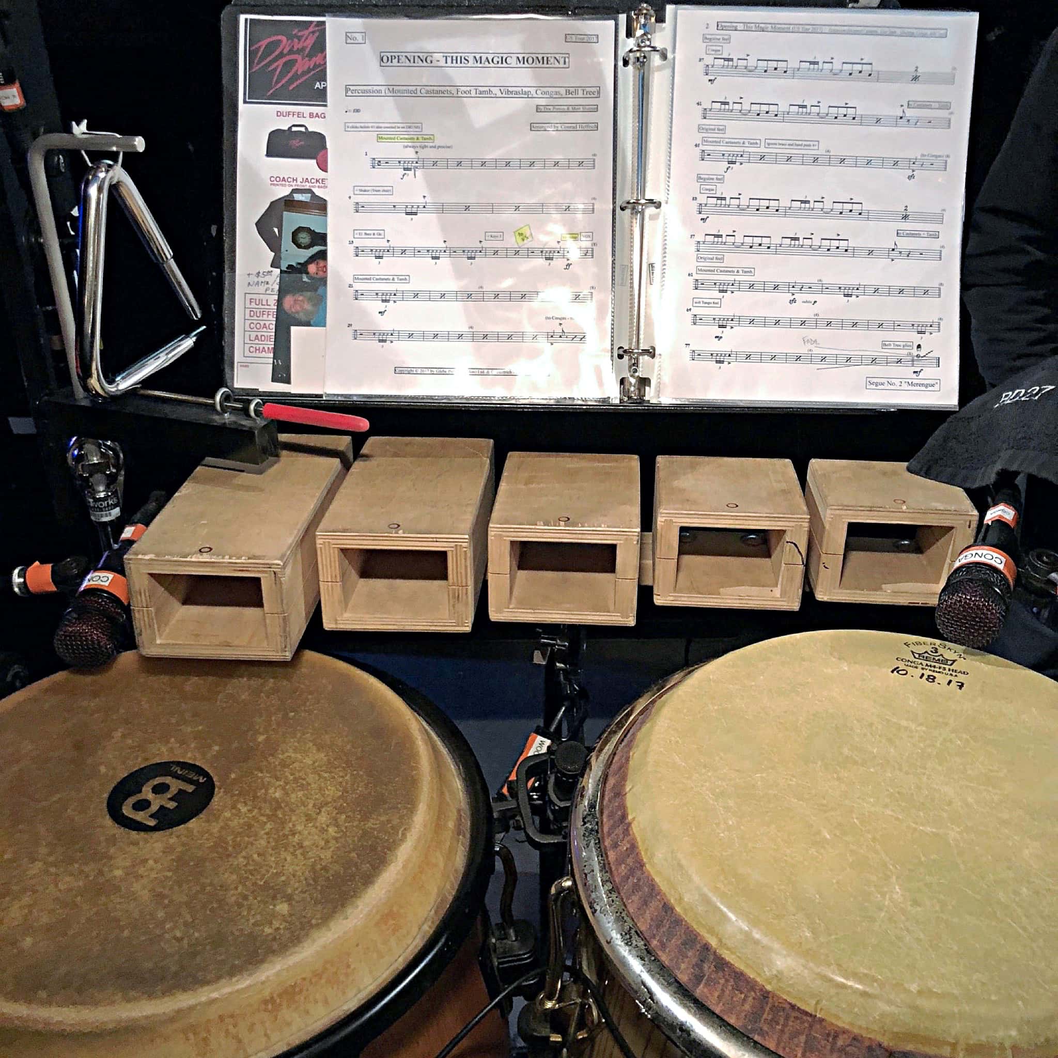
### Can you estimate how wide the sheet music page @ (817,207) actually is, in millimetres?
206 millimetres

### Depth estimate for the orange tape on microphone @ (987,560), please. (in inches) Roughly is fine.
33 inches

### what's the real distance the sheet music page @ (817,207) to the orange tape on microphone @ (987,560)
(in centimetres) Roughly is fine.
30 centimetres

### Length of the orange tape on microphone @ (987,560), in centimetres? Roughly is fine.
4 centimetres

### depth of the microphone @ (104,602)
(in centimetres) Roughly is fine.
93 centimetres

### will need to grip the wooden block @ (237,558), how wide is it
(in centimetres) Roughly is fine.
12 centimetres

